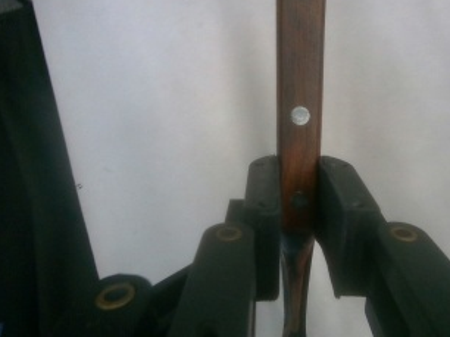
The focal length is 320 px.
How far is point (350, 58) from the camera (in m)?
0.167
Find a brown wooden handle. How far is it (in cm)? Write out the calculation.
Position in the image: (302, 59)
Endpoints: (278, 108), (321, 108)
Size in the image = 321 - 278 = 43 px
Real size ~ 1.1 cm
Depth = focal length * real size / size in the image = 320 * 1.1 / 43 = 8.2 cm
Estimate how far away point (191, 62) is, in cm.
17.2
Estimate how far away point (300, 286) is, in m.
0.093
